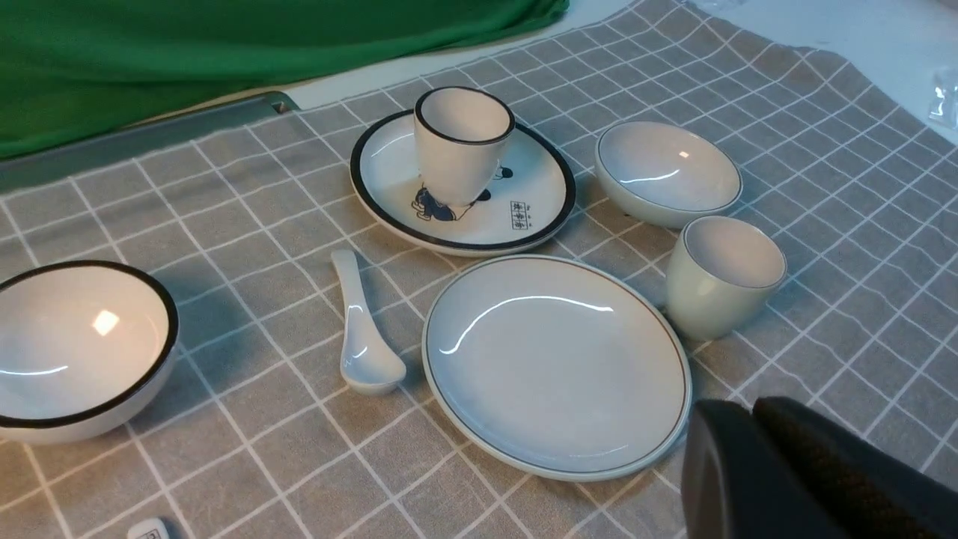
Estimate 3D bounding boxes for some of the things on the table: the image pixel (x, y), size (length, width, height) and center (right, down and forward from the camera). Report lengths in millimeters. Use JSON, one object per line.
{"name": "white ceramic spoon", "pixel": [369, 366], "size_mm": [131, 37, 21], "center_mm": [-82, 36, 453]}
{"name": "white plate", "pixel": [556, 368], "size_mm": [176, 169, 17], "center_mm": [51, 63, 460]}

